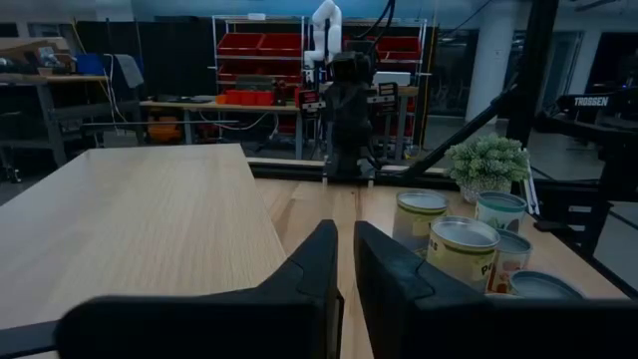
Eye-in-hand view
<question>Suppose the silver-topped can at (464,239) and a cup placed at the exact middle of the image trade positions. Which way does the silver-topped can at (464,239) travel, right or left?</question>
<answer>left</answer>
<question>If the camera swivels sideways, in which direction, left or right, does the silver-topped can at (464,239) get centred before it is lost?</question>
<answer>right</answer>
